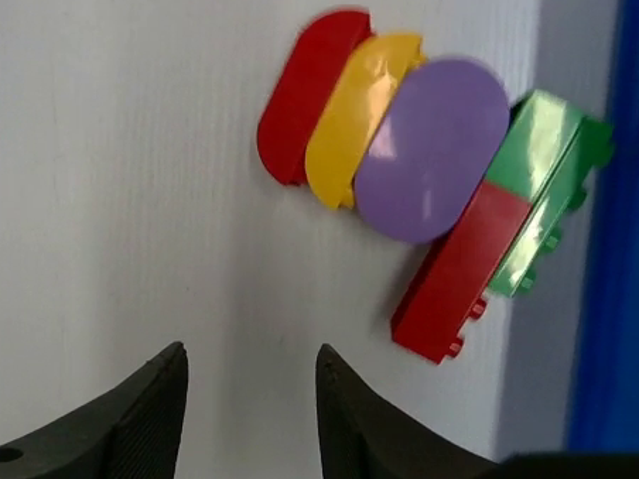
After a left-right flip of the picture, where would the red block at (444, 297) sit relative to the green lego at (588, 151): right or left? -> right
To slide the green lego at (588, 151) toward the red block at (444, 297), which way do I push it, right or left, from the camera's view? -> left
Looking from the bottom of the picture upward, is the green lego at (588, 151) seen later than the red block at (444, 297)? -> yes
